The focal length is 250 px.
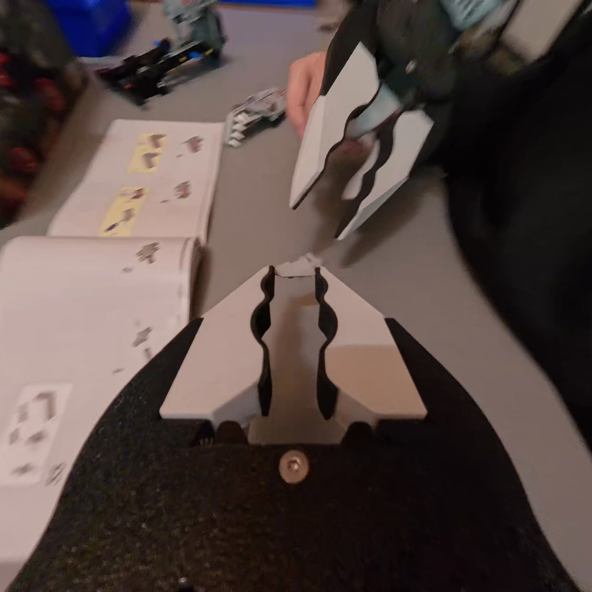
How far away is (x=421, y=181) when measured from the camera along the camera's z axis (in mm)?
281

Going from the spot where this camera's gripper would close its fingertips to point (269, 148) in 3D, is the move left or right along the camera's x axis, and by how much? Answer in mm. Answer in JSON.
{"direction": "left", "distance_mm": 32}

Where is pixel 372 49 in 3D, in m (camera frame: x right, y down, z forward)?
(0.047, -0.151, 0.152)

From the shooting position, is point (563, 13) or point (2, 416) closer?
point (2, 416)

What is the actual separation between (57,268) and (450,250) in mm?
319

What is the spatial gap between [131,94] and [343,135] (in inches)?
12.23

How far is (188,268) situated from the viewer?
17.9 centimetres

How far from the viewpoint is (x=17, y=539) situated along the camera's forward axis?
128 millimetres

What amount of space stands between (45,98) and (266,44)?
1.146ft

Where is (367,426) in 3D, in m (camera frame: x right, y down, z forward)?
(0.017, 0.032, 0.060)

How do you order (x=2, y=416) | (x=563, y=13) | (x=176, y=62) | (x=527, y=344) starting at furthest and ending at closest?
(x=563, y=13) > (x=176, y=62) > (x=527, y=344) > (x=2, y=416)

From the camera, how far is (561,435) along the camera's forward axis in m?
0.165

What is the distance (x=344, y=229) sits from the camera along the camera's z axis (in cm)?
16.9

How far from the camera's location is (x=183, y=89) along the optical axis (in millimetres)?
338

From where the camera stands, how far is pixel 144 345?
170 millimetres

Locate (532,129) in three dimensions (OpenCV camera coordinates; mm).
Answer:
(188, -132, 197)

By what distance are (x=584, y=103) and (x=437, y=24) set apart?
0.377 ft

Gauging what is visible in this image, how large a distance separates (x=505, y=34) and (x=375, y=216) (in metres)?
3.118

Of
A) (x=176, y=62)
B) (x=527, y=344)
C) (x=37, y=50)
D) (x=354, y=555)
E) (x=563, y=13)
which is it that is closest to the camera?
(x=354, y=555)

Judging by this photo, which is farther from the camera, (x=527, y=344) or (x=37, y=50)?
(x=37, y=50)

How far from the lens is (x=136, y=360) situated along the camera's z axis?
6.61 inches

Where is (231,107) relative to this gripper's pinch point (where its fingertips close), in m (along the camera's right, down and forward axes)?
(-0.085, -0.234, 0.174)

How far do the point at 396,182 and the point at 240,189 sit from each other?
157 millimetres

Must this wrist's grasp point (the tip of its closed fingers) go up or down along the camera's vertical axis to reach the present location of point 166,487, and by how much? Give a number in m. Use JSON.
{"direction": "down", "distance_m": 0.051}

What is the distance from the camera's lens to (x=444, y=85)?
168 millimetres

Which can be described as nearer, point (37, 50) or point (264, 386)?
point (264, 386)

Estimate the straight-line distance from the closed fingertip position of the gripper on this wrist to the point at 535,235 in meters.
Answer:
0.181
